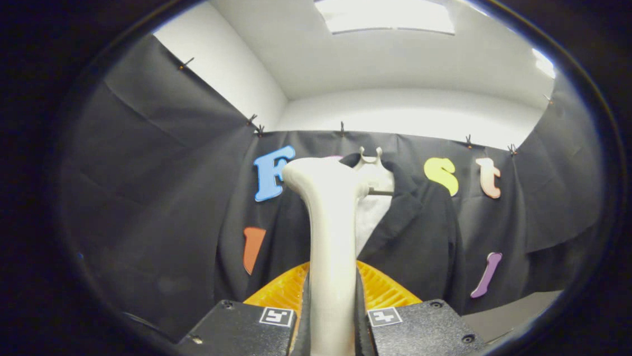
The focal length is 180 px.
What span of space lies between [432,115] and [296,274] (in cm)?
158.5

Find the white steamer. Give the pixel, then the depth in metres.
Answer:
[331,249], 0.111 metres

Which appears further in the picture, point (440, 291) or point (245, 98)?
point (245, 98)

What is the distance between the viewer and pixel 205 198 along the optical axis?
75.1cm

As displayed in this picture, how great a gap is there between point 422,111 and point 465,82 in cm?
93.0

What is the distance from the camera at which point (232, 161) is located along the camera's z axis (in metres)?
0.98

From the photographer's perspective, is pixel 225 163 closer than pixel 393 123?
Yes

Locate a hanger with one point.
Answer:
(376, 175)

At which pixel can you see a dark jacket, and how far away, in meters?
[421, 237], 0.279 meters

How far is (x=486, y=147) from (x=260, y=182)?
1396mm

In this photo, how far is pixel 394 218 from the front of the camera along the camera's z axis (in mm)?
301

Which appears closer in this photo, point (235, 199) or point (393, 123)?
point (235, 199)

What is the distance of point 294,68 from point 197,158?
167.5cm

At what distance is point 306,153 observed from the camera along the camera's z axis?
1.05 m

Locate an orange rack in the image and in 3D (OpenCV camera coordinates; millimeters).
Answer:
[384, 288], at (39, 76, 83)

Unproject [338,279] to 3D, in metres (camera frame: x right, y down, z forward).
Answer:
(0.012, 0.071, 0.093)

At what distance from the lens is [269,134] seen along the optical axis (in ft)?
3.97

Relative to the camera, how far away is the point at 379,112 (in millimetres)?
1479

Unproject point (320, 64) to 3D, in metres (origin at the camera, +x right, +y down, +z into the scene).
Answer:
(0.004, -1.456, 1.628)

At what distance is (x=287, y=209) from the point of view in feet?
1.31

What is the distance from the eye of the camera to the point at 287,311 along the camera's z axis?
0.06 metres
